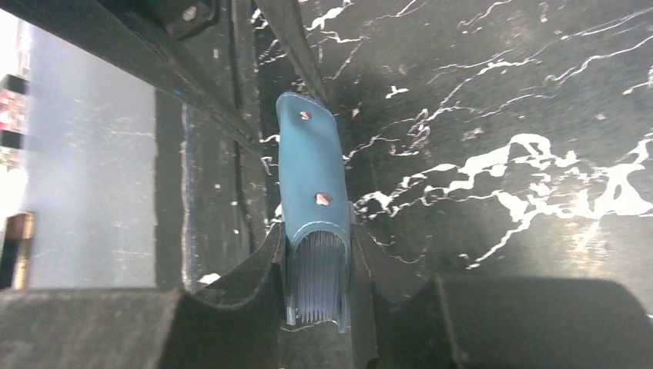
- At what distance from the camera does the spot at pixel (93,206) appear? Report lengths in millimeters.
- Approximately 441 millimeters.
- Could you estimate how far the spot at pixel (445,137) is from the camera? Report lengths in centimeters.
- The camera is 22.8 centimeters from the spot at pixel (445,137).
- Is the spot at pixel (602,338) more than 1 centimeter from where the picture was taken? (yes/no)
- yes
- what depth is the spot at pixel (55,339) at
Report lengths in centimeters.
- Estimated at 3.0 centimeters.
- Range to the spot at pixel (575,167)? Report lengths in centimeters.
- Somewhere near 18.9 centimeters.
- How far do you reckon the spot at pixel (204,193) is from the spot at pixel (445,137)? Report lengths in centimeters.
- Close to 23.9 centimeters.
